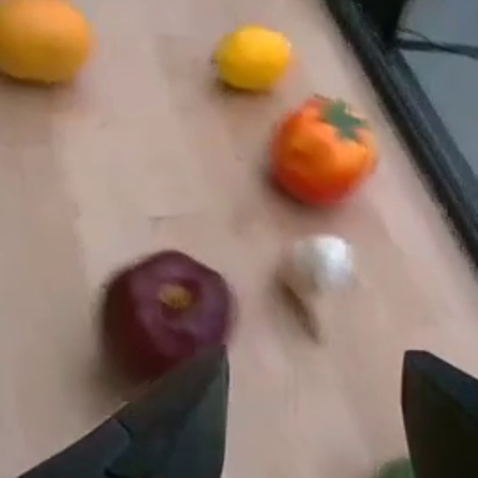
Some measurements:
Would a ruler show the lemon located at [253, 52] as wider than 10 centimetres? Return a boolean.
false
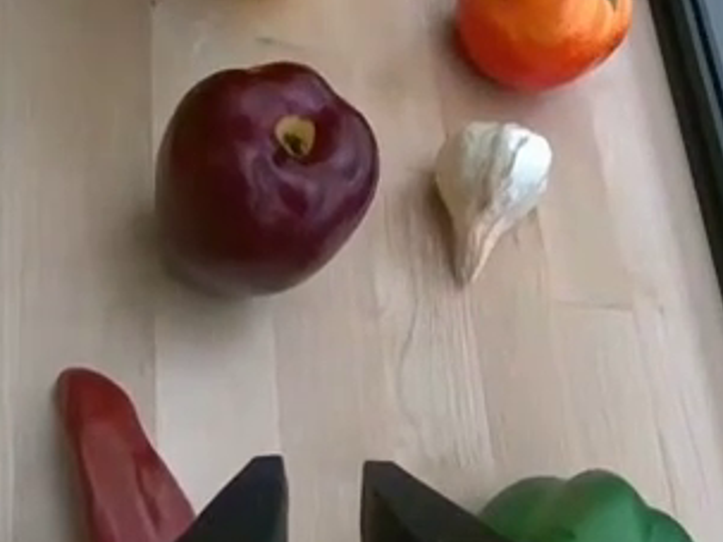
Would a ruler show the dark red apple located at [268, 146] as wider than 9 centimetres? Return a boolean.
false
